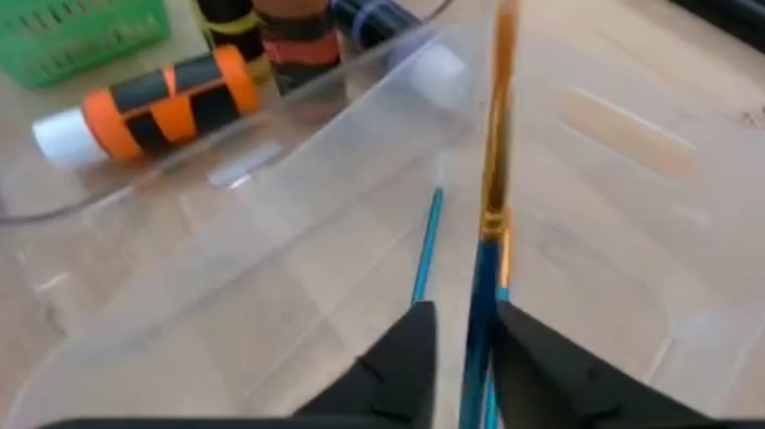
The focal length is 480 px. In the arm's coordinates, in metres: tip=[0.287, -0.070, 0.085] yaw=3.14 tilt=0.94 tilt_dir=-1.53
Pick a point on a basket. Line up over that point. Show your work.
Basket: pixel (49, 27)
Where the gripper would land: (455, 412)
Error right in the image ≈ -0.209 m
Error up in the image ≈ 0.190 m
Image right, in the arm's axes = (cos(yaw), sin(yaw)) = (cos(3.14), sin(3.14)) = (-1.000, 0.002)
Image up, in the arm's axes = (-sin(yaw), cos(yaw)) = (-0.002, -1.000)
Move = error right × image right + error up × image up = -0.209 × (-1.000, 0.002) + 0.190 × (-0.002, -1.000) = (0.209, -0.190) m
New position = tip + move = (0.287, -0.070) + (0.209, -0.190) = (0.496, -0.260) m
Length of the move = √(0.209² + (-0.190)²) = 0.282 m
Lined up to begin with (within 0.02 m)? 0.282 ≥ 0.02, so no
